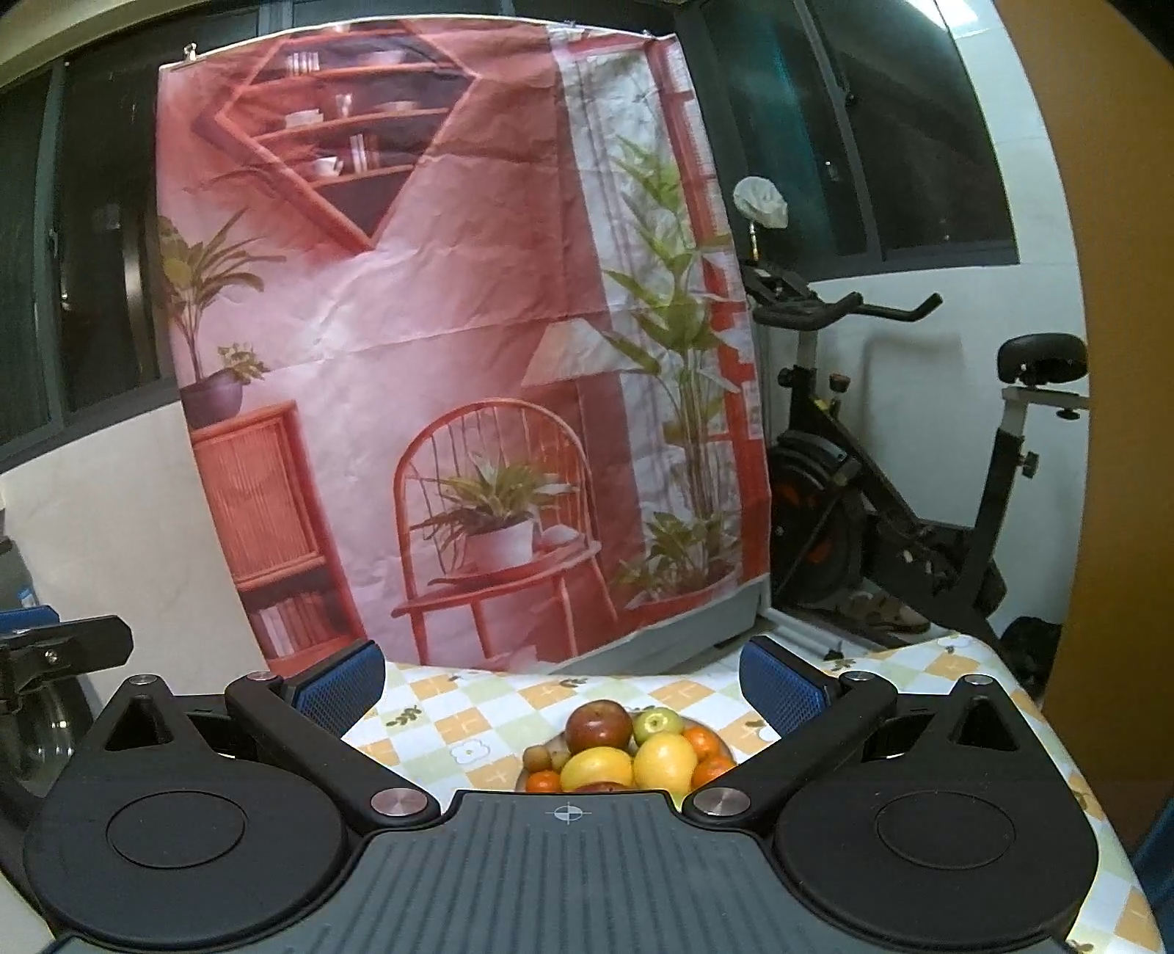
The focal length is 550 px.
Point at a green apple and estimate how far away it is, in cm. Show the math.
Pixel: (654, 720)
Edges: (633, 730), (680, 716)
Apparent size = √((680 − 633)² + (730 − 716)²) = 49 px
Actual size ≈ 4.5 cm
Distance from the camera = focal length × actual size / apparent size = 550 × 4.5 / 49 = 50.5 cm
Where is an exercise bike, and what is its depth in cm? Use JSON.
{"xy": [841, 525], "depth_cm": 126.9}
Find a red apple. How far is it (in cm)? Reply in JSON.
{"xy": [596, 723], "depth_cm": 47.2}
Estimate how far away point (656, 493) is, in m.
1.24
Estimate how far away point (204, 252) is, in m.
0.75
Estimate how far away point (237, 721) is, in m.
0.07
